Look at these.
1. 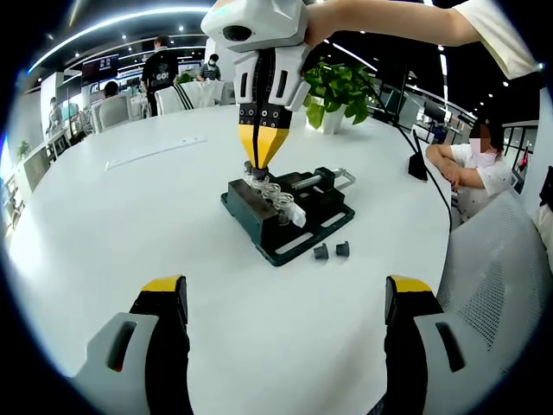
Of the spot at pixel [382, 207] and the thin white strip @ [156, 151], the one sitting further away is the thin white strip @ [156, 151].
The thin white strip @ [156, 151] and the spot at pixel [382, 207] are 53 cm apart.
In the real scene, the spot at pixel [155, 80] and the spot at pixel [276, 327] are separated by 249 cm, point to point.
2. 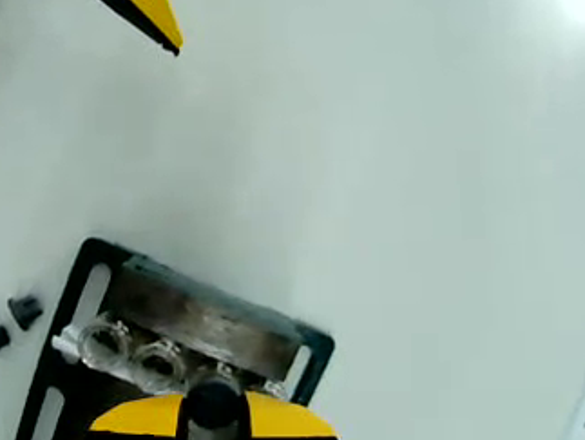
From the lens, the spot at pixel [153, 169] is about 19 cm away.
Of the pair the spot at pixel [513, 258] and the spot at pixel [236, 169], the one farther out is the spot at pixel [513, 258].
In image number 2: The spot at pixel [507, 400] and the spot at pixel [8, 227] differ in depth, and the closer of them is the spot at pixel [8, 227].
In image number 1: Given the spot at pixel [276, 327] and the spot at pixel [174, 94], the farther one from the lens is the spot at pixel [174, 94].
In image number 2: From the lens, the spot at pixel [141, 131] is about 19 cm away.
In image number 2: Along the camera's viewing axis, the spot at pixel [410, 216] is 22 cm out.
